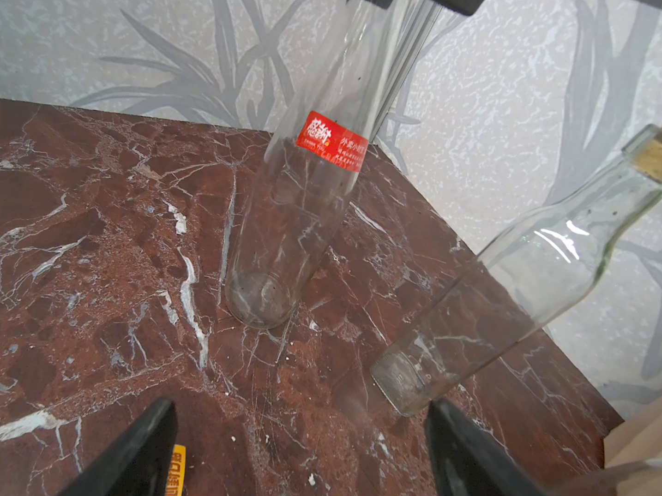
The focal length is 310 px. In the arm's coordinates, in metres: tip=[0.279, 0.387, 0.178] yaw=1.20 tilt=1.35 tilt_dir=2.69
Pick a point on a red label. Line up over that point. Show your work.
Red label: at (324, 138)
Spot straight below the gripper: below the image
Offset right in the image ≈ 0.004 m
Offset up in the image ≈ 0.126 m
Image right, in the arm's axes = (cos(yaw), sin(yaw)) = (cos(1.20), sin(1.20)) = (0.362, 0.932)
Image up, in the arm's axes = (-sin(yaw), cos(yaw)) = (-0.932, 0.362)
Move = offset right · image right + offset up · image up = 0.004 · (0.362, 0.932) + 0.126 · (-0.932, 0.362) = (-0.116, 0.049) m
New position = tip + move = (0.279, 0.387) + (-0.116, 0.049) = (0.163, 0.436) m
Distance to move = √((-0.116)² + 0.049²) = 0.126 m
Lined up to begin with (within 0.02 m)? 0.126 ≥ 0.02, so no
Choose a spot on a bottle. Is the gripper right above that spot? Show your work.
Bottle: at (545, 259)
Spot straight below the gripper: below the image
Offset right in the image ≈ 0.146 m
Offset up in the image ≈ 0.092 m
Image right, in the arm's axes = (cos(yaw), sin(yaw)) = (cos(1.20), sin(1.20)) = (0.362, 0.932)
Image up, in the arm's axes = (-sin(yaw), cos(yaw)) = (-0.932, 0.362)
Move = offset right · image right + offset up · image up = 0.146 · (0.362, 0.932) + 0.092 · (-0.932, 0.362) = (-0.033, 0.169) m
New position = tip + move = (0.279, 0.387) + (-0.033, 0.169) = (0.246, 0.556) m
Distance to move = √((-0.033)² + 0.169²) = 0.172 m
Lined up (within 0.02 m)? 0.172 ≥ 0.02, so no
